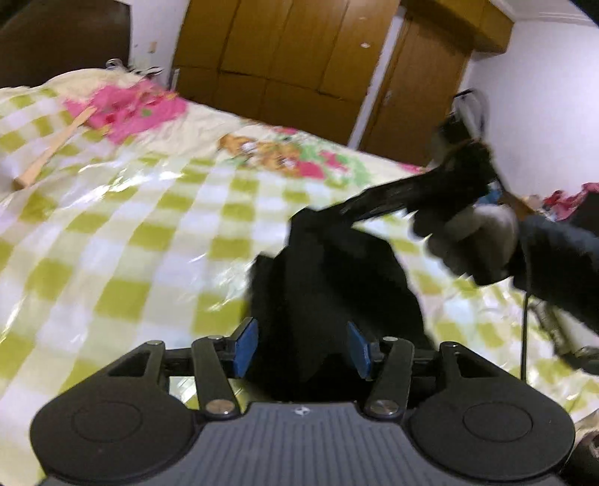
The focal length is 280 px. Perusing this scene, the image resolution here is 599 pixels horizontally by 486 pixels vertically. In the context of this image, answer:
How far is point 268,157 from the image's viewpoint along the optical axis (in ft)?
2.54

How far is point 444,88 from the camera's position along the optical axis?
7.456 feet

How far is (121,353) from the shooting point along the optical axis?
0.700ft

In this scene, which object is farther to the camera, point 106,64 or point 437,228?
point 106,64

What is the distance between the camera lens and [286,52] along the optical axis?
5.682ft

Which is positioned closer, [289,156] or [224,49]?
[289,156]

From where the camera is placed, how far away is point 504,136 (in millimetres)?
1791

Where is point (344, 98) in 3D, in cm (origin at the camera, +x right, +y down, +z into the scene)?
(39.0, -131.9, 199.5)

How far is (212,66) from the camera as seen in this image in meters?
1.74

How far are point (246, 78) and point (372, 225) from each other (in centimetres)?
193.0

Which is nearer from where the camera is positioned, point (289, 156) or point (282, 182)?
point (282, 182)

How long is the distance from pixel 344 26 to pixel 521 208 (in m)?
1.87

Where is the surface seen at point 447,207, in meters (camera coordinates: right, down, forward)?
(0.152, -0.052, 0.250)

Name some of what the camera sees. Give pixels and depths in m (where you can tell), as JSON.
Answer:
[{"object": "green-and-white checked bedspread", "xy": [131, 232], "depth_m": 0.340}, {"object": "black pants", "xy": [333, 284]}]

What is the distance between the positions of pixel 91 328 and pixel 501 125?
2.91 m

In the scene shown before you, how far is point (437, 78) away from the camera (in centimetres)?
221.1

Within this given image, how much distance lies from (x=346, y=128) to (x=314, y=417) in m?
2.43

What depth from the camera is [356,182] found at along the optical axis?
2.468 ft
